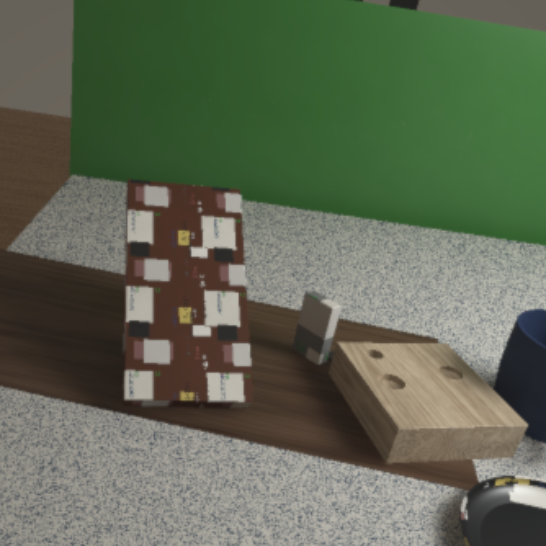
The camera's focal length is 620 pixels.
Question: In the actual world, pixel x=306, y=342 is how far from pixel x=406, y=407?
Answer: 13 centimeters.

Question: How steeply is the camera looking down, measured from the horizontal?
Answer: 23°.

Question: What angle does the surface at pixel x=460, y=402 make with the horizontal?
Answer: 0°.

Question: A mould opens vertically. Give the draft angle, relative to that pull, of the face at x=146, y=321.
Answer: 52°.

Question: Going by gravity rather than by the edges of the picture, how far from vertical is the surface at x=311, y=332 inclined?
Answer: 0°.

